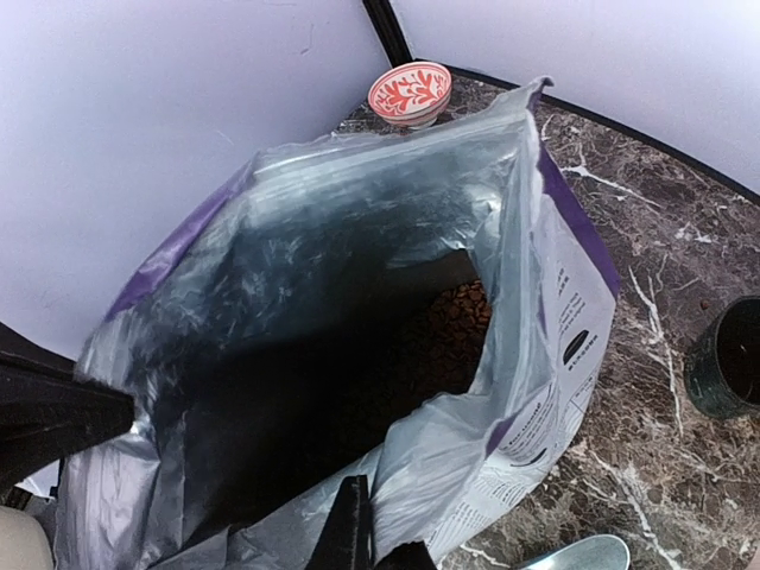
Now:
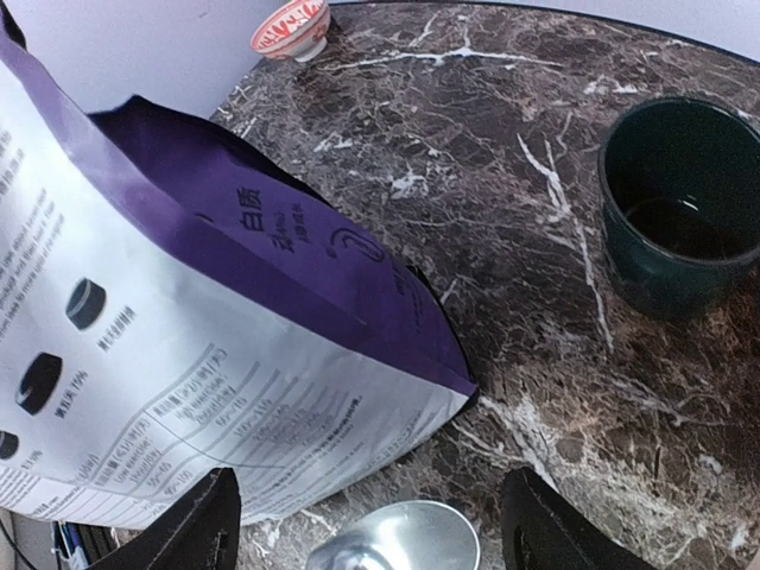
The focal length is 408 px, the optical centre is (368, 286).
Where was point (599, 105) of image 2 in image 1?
[685, 250]
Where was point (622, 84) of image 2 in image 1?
[701, 234]
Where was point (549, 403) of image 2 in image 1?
[644, 467]
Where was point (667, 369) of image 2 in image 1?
[712, 447]
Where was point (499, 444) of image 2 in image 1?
[613, 493]
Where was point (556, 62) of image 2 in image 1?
[655, 202]
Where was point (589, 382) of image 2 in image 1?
[668, 454]
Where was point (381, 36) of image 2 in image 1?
hidden
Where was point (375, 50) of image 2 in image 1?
hidden
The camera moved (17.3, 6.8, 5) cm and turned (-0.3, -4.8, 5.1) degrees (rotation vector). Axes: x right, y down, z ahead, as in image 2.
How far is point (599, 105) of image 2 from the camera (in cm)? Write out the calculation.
Same point in image 1: (685, 250)
Lens distortion: too large to triangulate
Depth ≈ 25.1 cm
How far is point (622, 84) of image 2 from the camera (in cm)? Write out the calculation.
Same point in image 1: (701, 234)
Lens distortion: too large to triangulate
Depth ≈ 24.7 cm
